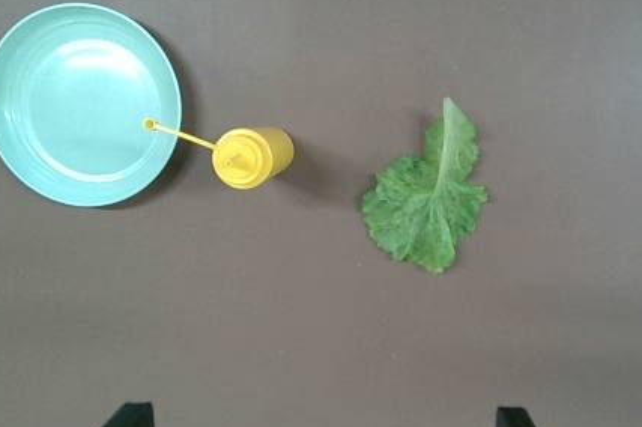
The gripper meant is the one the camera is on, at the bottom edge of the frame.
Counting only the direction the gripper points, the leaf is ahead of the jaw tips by 432 mm.
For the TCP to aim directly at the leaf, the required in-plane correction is 67 mm right and 12 mm up.
